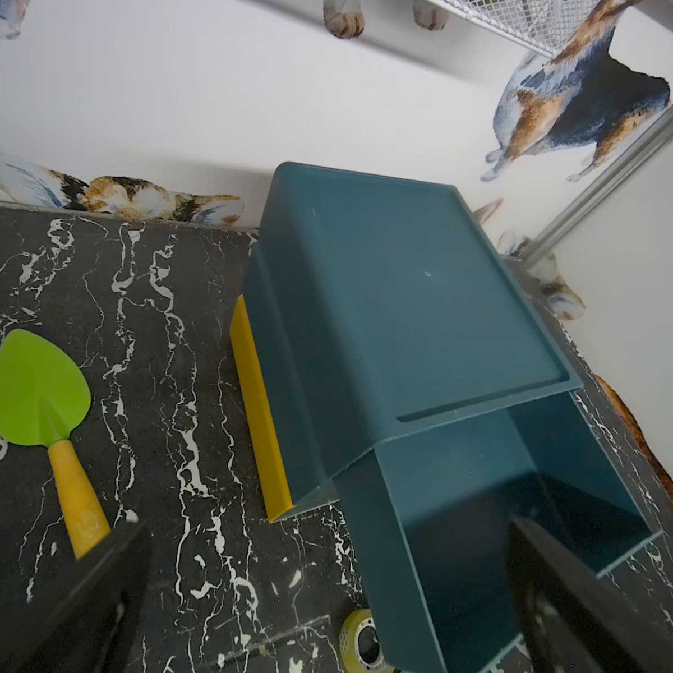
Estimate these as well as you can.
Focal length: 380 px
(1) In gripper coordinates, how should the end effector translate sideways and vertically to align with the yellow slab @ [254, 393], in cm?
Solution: 7.3 centimeters to the left; 12.7 centimeters down
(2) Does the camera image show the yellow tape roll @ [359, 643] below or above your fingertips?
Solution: below
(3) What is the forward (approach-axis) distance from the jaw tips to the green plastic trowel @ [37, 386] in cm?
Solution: 21.6 centimeters
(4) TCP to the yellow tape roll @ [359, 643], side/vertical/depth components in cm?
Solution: 2.6 centimeters to the right; 29.2 centimeters down; 11.6 centimeters forward
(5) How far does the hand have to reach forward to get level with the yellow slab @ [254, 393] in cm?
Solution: 23.3 centimeters
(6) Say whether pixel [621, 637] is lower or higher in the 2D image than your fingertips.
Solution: lower
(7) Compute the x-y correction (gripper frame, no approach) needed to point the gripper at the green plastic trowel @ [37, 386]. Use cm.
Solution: 26.1 centimeters to the left; 10.7 centimeters down
